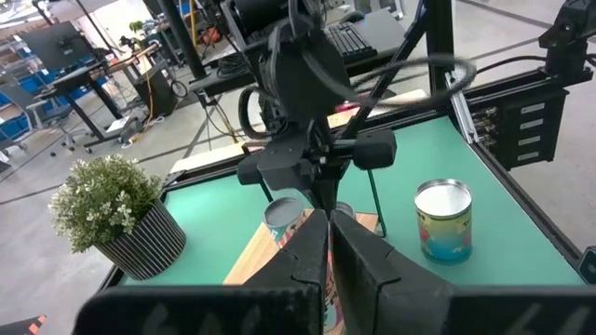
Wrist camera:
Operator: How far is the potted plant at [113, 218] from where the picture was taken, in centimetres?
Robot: 48.1cm
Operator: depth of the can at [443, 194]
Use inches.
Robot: 14.8in
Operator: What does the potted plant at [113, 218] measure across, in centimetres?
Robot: 14.7cm
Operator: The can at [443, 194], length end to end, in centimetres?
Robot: 11.2cm
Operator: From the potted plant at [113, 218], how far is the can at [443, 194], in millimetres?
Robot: 494mm
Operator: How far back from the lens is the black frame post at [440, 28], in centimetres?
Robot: 56.3cm
